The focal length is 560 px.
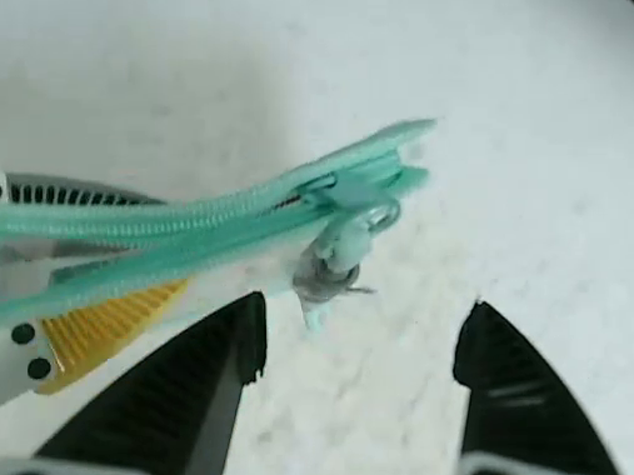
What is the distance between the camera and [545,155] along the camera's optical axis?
383mm

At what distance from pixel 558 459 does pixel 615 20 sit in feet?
1.407

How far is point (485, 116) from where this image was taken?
38.5 cm

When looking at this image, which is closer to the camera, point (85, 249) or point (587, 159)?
point (85, 249)

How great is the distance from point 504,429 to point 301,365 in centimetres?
24.4

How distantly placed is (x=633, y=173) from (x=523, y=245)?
99 mm

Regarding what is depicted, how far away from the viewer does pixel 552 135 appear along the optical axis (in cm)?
38.8

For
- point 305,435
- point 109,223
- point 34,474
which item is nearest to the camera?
point 34,474

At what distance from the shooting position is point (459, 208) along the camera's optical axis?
1.201 feet

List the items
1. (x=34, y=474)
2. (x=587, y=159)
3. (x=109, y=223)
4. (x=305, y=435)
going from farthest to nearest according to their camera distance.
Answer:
(x=587, y=159), (x=305, y=435), (x=109, y=223), (x=34, y=474)

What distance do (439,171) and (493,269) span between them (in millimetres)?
71

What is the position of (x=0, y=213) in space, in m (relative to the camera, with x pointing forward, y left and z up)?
(0.141, 0.080, 0.006)

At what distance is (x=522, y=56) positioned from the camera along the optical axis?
0.401 meters

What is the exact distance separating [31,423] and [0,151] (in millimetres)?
160

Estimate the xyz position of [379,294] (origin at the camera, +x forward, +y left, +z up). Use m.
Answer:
(0.345, -0.038, -0.035)

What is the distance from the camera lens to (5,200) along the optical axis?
0.165 m

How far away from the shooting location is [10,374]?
0.494 ft

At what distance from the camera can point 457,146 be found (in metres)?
0.377

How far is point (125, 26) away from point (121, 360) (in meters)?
0.217

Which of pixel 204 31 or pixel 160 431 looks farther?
pixel 204 31

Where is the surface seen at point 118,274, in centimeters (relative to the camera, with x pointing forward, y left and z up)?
(14.9, 5.3, -1.0)

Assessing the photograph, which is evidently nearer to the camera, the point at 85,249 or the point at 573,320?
the point at 85,249

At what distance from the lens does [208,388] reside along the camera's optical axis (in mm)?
103
